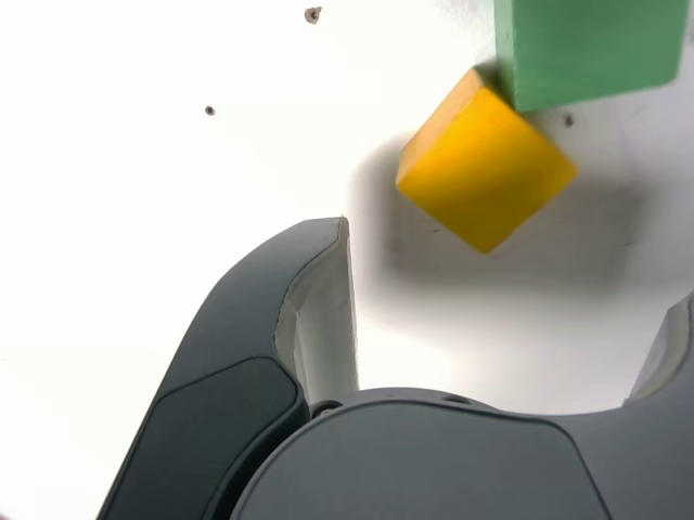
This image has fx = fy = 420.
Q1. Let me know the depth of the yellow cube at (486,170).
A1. ~13.1 centimetres.

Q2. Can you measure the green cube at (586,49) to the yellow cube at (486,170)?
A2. ~4.0 centimetres.

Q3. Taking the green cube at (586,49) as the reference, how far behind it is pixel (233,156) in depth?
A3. ~7.7 centimetres.

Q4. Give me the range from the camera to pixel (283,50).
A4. ~16.0 centimetres.

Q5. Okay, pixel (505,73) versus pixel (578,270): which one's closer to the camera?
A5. Pixel (505,73).

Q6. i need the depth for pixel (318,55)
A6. ~15.9 centimetres.

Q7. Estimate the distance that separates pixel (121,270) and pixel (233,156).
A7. ~10.3 centimetres.

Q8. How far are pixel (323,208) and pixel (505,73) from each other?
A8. ~9.2 centimetres.

